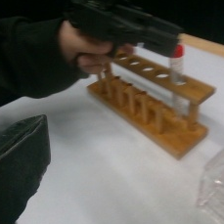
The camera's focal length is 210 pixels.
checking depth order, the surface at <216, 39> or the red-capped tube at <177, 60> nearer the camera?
red-capped tube at <177, 60>

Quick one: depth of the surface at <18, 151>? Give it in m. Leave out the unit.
0.070

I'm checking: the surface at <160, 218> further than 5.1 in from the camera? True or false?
True

